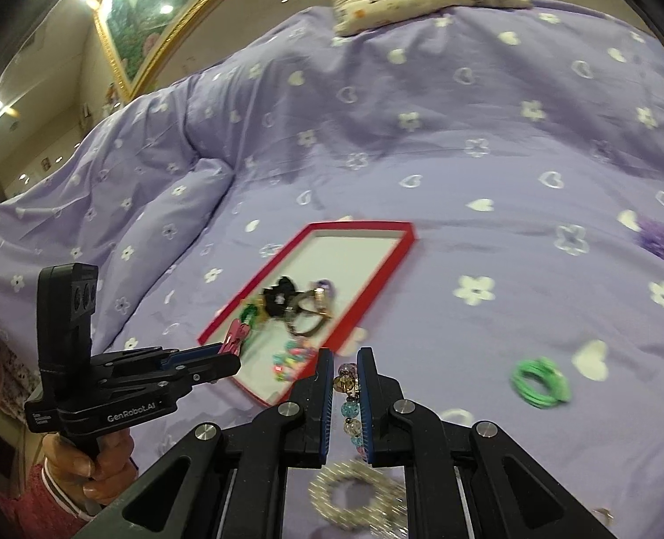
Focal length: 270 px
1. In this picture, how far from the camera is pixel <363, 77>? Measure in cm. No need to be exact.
around 46 cm
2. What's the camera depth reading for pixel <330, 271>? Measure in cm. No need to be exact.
around 39 cm
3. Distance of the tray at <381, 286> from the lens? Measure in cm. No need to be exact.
around 31 cm
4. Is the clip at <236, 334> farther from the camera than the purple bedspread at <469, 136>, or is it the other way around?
the purple bedspread
